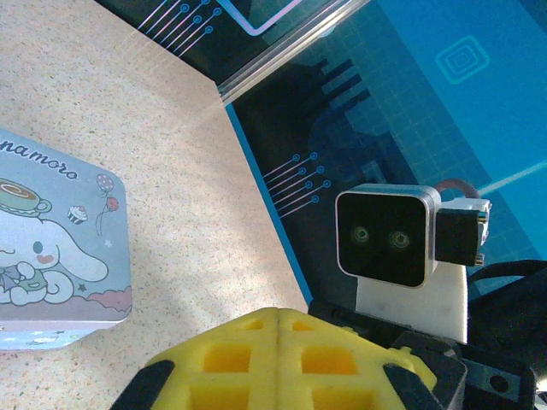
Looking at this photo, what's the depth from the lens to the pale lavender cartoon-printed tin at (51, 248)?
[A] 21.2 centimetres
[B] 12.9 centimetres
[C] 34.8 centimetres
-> A
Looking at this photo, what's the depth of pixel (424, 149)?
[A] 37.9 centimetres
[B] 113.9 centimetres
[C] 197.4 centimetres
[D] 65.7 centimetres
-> D
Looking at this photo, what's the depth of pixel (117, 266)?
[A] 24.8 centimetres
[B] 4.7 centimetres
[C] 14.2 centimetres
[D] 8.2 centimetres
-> A
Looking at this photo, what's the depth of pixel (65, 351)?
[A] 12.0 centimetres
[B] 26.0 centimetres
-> B
